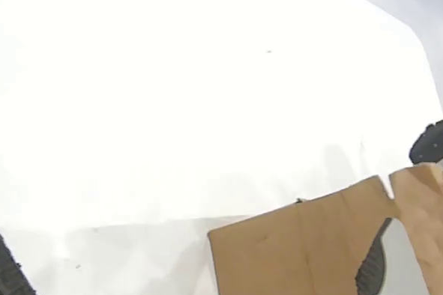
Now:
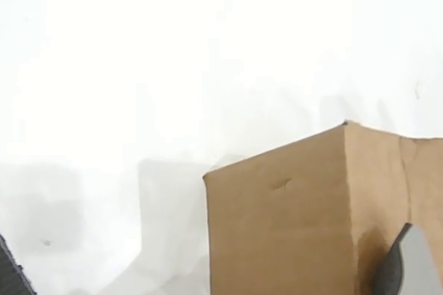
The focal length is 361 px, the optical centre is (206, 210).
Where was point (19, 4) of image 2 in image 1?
[84, 84]
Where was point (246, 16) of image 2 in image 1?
[228, 90]
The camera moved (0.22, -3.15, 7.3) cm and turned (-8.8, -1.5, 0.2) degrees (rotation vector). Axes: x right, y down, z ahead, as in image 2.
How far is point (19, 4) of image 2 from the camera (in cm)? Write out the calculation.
Same point in image 1: (84, 84)
Lens distortion: too large to triangulate
Estimated depth ≈ 13.6 cm
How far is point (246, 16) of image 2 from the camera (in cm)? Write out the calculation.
Same point in image 1: (228, 90)
Lens distortion: small
With the camera's turn undone = (228, 90) rotated by (8.8, 1.5, -0.2) degrees = (239, 24)
Shift in y = 24 - 16 = 8 px, too small to triangulate
Estimated depth ≈ 20.4 cm
